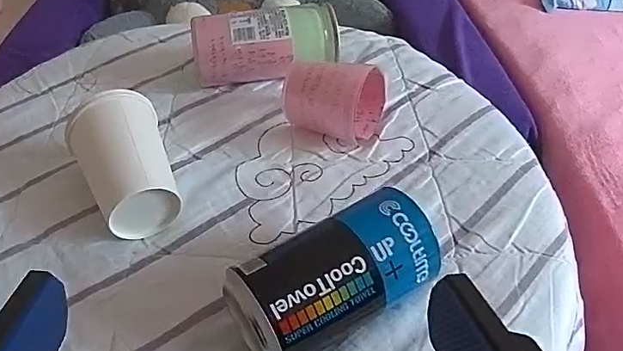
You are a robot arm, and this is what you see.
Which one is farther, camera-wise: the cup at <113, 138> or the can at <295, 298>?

cup

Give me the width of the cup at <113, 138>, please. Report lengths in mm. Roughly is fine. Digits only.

59

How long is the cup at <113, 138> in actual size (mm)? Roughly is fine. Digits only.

109

